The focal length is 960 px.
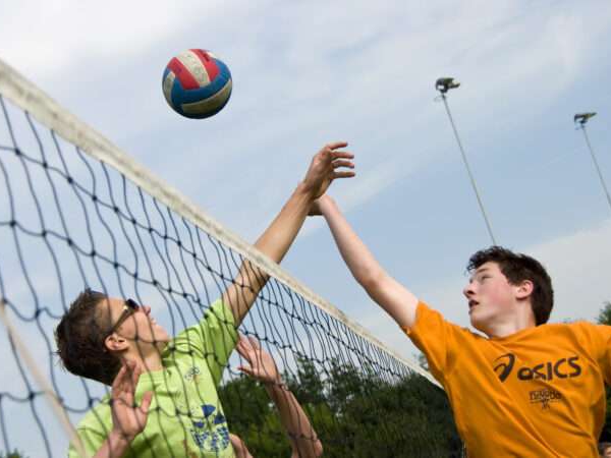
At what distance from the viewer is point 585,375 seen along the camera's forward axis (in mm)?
3993

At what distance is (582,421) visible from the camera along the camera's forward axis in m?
3.90

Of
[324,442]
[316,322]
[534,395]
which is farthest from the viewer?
[324,442]

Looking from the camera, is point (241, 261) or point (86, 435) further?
point (241, 261)

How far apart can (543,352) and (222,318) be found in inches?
53.1

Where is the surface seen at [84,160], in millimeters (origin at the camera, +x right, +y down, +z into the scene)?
(-778, -241, 3362)

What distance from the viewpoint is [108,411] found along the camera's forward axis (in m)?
3.37

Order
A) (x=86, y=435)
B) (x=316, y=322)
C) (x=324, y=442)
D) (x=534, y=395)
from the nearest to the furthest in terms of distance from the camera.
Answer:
(x=86, y=435)
(x=534, y=395)
(x=316, y=322)
(x=324, y=442)

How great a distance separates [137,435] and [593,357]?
199 centimetres

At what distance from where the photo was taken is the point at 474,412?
3888 mm

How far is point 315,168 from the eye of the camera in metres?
4.26

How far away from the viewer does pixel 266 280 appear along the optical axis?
4.34 metres

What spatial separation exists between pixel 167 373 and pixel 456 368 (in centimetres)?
121

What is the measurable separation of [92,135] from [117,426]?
1.03 metres

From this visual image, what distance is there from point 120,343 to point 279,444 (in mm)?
5231

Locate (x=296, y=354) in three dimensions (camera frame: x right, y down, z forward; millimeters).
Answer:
(-45, 651, 4981)

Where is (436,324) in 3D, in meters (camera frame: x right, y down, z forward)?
(0.55, 0.40, 4.04)

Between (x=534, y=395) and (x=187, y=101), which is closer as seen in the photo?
(x=534, y=395)

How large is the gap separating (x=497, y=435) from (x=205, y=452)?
120 centimetres

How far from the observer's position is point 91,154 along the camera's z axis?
3.32 m

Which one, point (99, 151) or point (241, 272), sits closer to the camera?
point (99, 151)

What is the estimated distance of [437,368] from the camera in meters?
4.01

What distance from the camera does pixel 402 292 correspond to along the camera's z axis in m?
4.13
